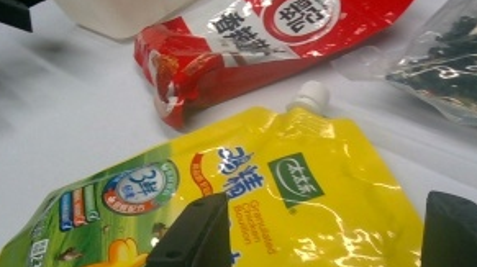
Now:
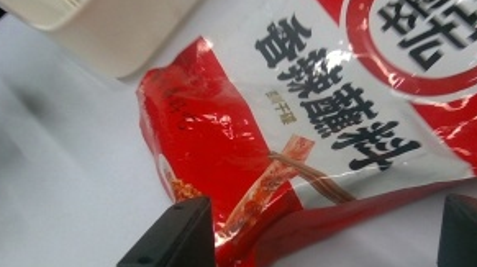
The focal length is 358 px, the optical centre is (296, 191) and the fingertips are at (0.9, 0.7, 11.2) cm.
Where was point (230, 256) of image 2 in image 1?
[185, 82]
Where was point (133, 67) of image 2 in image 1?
[132, 33]
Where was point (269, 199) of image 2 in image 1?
[209, 58]
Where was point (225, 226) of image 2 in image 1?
[184, 69]
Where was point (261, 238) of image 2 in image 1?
[202, 80]
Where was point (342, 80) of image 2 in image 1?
[256, 37]
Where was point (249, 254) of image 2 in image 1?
[195, 89]
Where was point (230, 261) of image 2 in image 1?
[184, 84]
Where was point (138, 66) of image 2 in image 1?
[135, 33]
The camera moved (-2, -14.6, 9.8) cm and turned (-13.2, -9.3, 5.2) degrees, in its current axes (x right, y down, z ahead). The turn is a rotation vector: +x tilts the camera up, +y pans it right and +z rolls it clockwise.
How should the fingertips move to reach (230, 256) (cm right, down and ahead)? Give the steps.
Match in image 1: (185, 82)
Lens distortion: small
Corrected for the turn = (185, 82) rotated by (13.2, 9.3, -5.2) degrees = (225, -1)
Shift in y = -1 - 256 = -257 px
Pixels from centre = -1 - 191 = -192 px
Depth = (focal length * move down - pixels from centre * move ahead) / shift = (358 * (-14.6) - (-192) * 9.8) / (-257) = (-5226.8 - (-1881.6)) / (-257) = -3345.2 / (-257) = 13.0 cm
Right of the camera = (x - centre x) * depth / focal length = (230 - 296) * 13.0 / 358 = -2.4 cm
Down from the camera = (y - centre y) * depth / focal length = (256 - 191) * 13.0 / 358 = 2.4 cm
From the fingertips = (right, down, depth) - fingertips = (-2.4, 2.4, 13.0) - (0.9, 0.7, 11.2) = (-3.3, 1.7, 1.8) cm
Between the fingers? no
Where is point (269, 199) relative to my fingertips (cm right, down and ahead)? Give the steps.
Match in image 1: (209, 58)
Lens distortion: small
Corrected for the turn = (209, 58) rotated by (13.2, 9.3, -5.2) degrees = (246, -34)
Shift in y = -34 - 199 = -233 px
Pixels from centre = -34 - 191 = -225 px
Depth = (focal length * move down - pixels from centre * move ahead) / shift = (358 * (-14.6) - (-225) * 9.8) / (-233) = (-5226.8 - (-2205)) / (-233) = -3021.8 / (-233) = 13.0 cm
Right of the camera = (x - centre x) * depth / focal length = (269 - 296) * 13.0 / 358 = -1.0 cm
Down from the camera = (y - centre y) * depth / focal length = (199 - 191) * 13.0 / 358 = 0.3 cm
From the fingertips = (right, down, depth) - fingertips = (-1.0, 0.3, 13.0) - (0.9, 0.7, 11.2) = (-1.9, -0.4, 1.8) cm
Between the fingers? no
